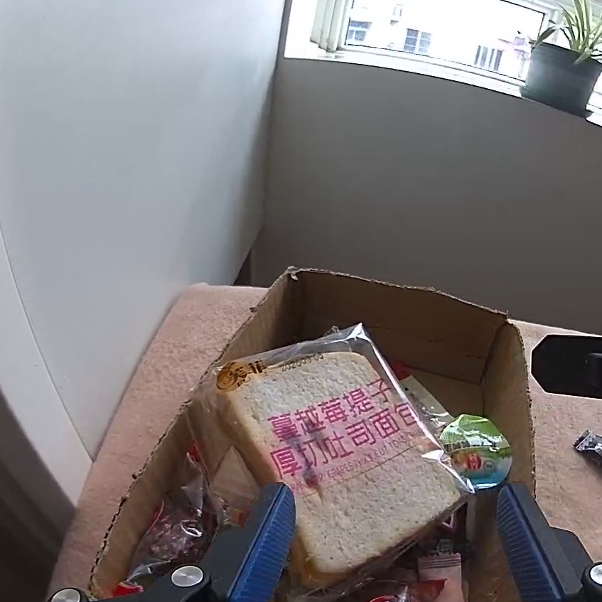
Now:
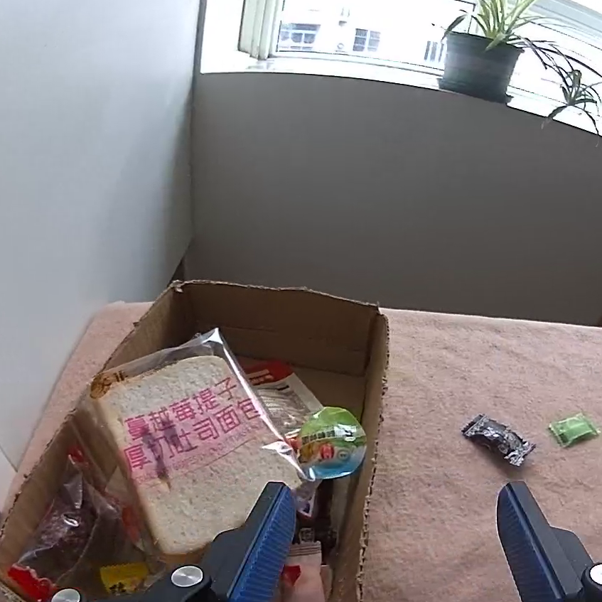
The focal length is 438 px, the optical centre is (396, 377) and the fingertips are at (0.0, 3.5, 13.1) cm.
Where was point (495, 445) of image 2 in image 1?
out of view
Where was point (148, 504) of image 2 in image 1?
[300, 515]
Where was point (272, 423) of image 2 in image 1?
[427, 431]
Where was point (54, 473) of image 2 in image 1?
[165, 473]
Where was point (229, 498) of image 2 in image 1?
[387, 509]
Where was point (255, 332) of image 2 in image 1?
[375, 329]
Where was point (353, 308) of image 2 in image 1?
[481, 314]
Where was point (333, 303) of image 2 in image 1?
[462, 307]
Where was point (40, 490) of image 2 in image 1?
[149, 493]
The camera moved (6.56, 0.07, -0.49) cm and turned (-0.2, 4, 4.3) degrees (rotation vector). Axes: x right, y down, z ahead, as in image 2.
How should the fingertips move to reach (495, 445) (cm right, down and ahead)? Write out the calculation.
In image 1: out of view, so can't triangulate
Depth by eye ≈ 30.9 cm
Right of the camera ≈ 7.2 cm
Down from the camera ≈ 5.0 cm
Offset = (right, down, depth) - fingertips = (7.2, 5.0, 30.9) - (0.0, 3.5, 13.1) = (7.2, 1.5, 17.8) cm
Between the fingers? no
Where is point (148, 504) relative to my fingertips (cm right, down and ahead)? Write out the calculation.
In image 1: (300, 515)
Lens distortion: too large to triangulate
Depth by eye ≈ 16.9 cm
Right of the camera ≈ -11.2 cm
Down from the camera ≈ 5.7 cm
Offset = (right, down, depth) - fingertips = (-11.2, 5.7, 16.9) - (0.0, 3.5, 13.1) = (-11.2, 2.2, 3.8) cm
Between the fingers? no
